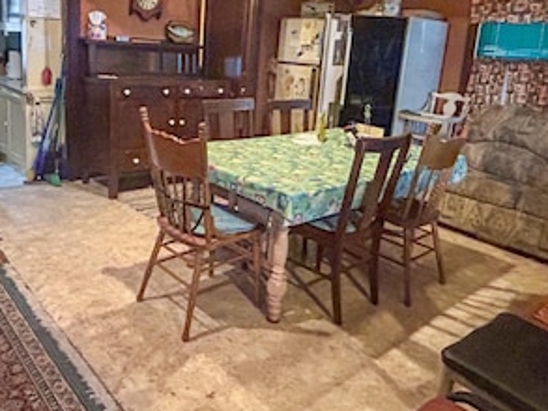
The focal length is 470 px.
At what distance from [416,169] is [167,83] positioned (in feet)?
8.44

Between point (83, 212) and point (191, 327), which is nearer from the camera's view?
point (191, 327)

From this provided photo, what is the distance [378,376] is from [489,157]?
2452 millimetres

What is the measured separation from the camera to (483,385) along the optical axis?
1.44 meters

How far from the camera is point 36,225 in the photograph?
3274 mm

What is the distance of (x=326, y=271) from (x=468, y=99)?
272cm

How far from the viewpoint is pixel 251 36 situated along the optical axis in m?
4.71

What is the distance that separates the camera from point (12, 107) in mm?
4434

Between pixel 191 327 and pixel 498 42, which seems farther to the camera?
pixel 498 42

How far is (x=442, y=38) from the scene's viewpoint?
4774mm

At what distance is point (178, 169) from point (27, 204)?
225 centimetres

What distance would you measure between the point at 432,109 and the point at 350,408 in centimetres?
366

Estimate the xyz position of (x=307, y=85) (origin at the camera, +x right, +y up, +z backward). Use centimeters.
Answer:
(35, 133, -502)

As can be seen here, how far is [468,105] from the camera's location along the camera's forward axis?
471cm

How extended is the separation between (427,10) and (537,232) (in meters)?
2.63

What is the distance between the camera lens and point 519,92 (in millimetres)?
4417

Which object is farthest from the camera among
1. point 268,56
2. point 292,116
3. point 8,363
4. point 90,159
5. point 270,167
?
point 268,56

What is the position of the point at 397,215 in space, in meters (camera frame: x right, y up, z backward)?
(0.65, -0.03, -2.61)

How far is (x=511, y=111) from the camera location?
4.02 m

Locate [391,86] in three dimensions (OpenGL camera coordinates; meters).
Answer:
(1.14, 1.20, -4.64)

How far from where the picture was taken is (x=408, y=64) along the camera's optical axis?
453cm

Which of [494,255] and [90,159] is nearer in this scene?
[494,255]

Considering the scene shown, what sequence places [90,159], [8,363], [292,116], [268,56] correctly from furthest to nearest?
[268,56] → [90,159] → [292,116] → [8,363]
